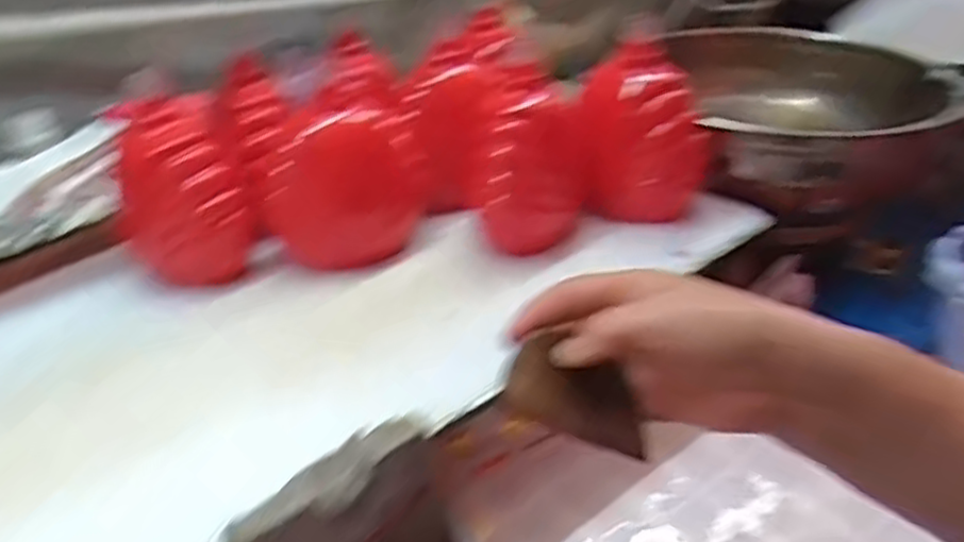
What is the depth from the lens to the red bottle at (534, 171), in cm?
65.0
